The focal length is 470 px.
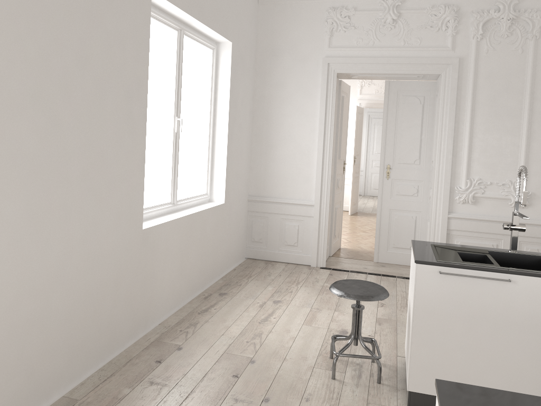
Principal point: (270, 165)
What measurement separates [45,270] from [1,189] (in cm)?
56

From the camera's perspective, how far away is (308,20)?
5.78m

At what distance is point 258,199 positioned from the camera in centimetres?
599

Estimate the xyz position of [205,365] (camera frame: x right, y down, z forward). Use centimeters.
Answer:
(-44, 135, 316)

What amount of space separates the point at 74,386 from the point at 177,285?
1419mm

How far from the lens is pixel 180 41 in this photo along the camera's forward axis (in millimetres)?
4306

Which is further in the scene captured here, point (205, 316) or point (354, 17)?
point (354, 17)

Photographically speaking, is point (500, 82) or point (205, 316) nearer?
point (205, 316)

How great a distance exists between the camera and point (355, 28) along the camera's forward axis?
5638 millimetres

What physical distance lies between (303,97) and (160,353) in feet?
11.6

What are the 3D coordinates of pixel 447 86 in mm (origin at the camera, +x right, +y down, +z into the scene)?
(2035, -905, 5377)

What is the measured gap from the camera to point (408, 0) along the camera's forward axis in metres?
5.47

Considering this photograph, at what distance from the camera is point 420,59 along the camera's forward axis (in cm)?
542

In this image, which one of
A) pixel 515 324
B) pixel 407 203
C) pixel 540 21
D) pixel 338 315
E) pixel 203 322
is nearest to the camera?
pixel 515 324

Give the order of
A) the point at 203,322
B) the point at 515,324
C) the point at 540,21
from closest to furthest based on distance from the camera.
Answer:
the point at 515,324
the point at 203,322
the point at 540,21

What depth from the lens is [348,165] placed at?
10.9 meters

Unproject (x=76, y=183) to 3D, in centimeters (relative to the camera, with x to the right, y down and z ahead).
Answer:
(-114, 11, 275)

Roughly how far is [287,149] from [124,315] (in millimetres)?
3122

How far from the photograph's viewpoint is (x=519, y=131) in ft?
17.1

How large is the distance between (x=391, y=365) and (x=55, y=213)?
8.06 ft

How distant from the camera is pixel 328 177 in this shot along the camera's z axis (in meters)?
5.78

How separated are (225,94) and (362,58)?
5.66 feet

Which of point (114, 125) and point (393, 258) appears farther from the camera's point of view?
point (393, 258)
